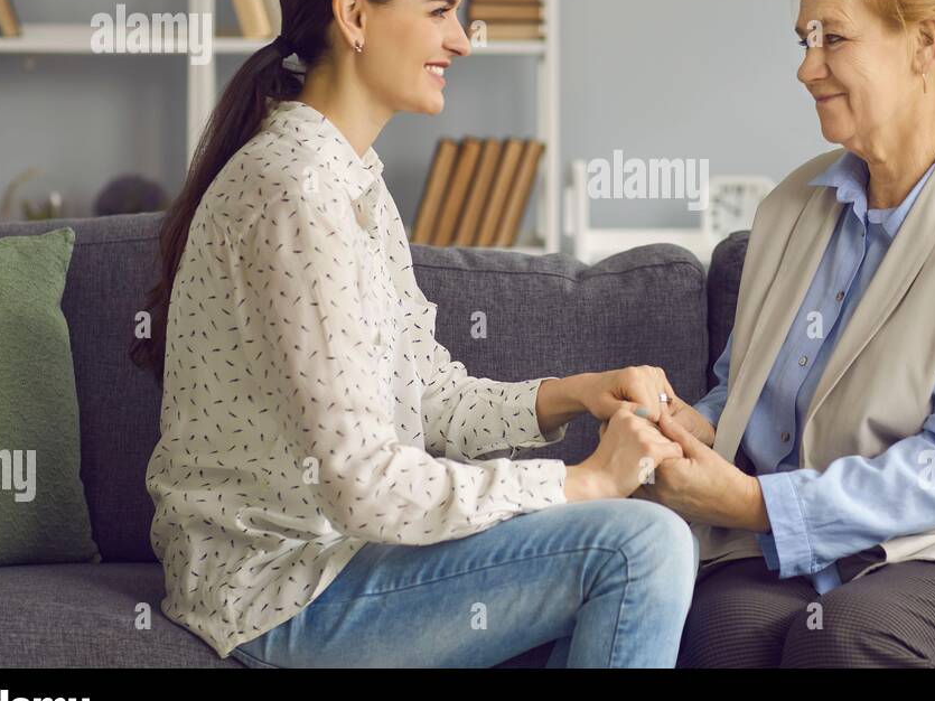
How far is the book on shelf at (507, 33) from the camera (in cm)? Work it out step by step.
Opposite edges: (474, 31), (544, 34)
Actual span ≈ 17.2 cm
Apparent span = √((544 - 474)² + (34 - 31)²) = 70 px
Focal length ≈ 1480 px
Depth = focal length × actual span / apparent span = 1480 × 17.2 / 70 = 363.7 cm
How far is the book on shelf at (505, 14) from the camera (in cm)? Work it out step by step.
Opposite edges: (466, 13), (543, 13)
Actual span ≈ 18.8 cm
Apparent span = 543 - 466 = 77 px
Depth = focal length × actual span / apparent span = 1480 × 18.8 / 77 = 361.4 cm
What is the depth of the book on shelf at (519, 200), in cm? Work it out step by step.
Opposite edges: (537, 141), (503, 247)
Actual span ≈ 27.5 cm
Apparent span = √((537 - 503)² + (247 - 141)²) = 111 px
Depth = focal length × actual span / apparent span = 1480 × 27.5 / 111 = 366.7 cm
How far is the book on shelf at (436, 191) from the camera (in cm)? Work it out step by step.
Opposite edges: (450, 138), (418, 244)
Actual span ≈ 27.2 cm
Apparent span = √((450 - 418)² + (244 - 138)²) = 111 px
Depth = focal length × actual span / apparent span = 1480 × 27.2 / 111 = 362.7 cm
